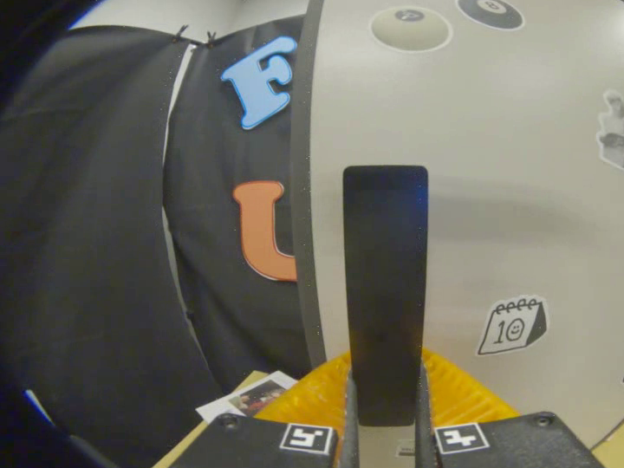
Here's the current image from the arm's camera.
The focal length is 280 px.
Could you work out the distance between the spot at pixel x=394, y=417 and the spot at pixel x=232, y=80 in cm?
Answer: ~115.5cm
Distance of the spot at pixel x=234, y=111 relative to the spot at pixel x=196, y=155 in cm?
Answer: ~23.1cm
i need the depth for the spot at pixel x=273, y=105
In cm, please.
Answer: ~85.9cm
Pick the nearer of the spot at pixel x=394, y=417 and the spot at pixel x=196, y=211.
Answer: the spot at pixel x=394, y=417
